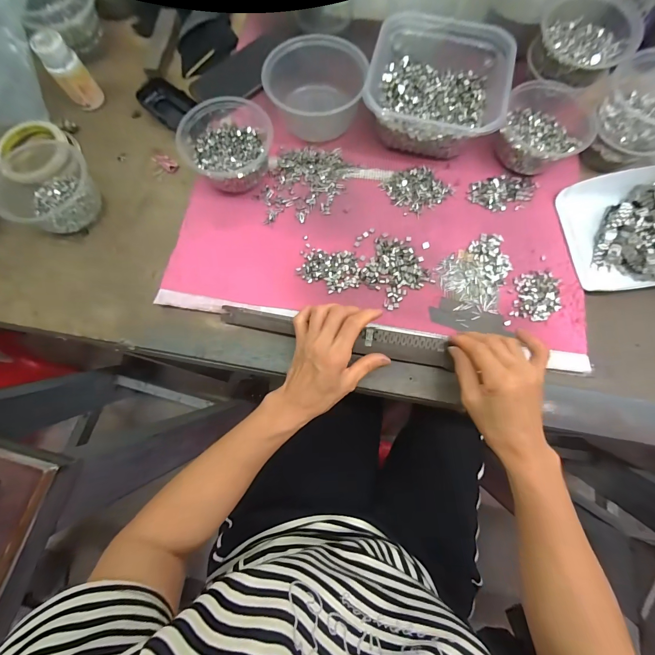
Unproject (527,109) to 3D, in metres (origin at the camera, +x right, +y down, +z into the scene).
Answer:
(0.273, -0.297, 0.439)

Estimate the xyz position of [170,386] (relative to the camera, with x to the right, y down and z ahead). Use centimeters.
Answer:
(-51.6, 19.5, 106.0)

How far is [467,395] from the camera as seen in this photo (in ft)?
1.081

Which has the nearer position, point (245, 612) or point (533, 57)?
point (245, 612)

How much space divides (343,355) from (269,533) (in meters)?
0.266

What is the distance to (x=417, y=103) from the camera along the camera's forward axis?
1.516ft

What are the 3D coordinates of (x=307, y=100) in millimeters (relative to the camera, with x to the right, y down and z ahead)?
(-28, -324, 460)

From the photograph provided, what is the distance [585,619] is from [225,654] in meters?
0.294

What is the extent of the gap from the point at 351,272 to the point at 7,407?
66.9 centimetres

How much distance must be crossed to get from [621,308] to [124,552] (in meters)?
0.620

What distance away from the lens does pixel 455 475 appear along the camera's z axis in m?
0.505

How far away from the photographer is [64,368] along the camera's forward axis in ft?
3.300

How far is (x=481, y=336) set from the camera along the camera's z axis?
1.116 feet

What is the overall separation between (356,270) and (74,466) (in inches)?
18.48

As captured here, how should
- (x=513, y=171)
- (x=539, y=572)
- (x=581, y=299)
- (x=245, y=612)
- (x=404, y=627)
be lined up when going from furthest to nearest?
(x=513, y=171)
(x=581, y=299)
(x=539, y=572)
(x=404, y=627)
(x=245, y=612)

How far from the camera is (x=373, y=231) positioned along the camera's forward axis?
16.72 inches

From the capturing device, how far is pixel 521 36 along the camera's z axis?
46.5cm

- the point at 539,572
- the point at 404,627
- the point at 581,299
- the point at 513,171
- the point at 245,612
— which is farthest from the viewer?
the point at 513,171

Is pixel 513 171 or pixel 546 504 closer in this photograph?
pixel 546 504

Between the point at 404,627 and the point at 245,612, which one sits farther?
the point at 404,627

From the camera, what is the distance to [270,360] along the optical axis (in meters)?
0.393

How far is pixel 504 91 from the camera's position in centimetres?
38.9

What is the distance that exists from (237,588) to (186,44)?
711 millimetres
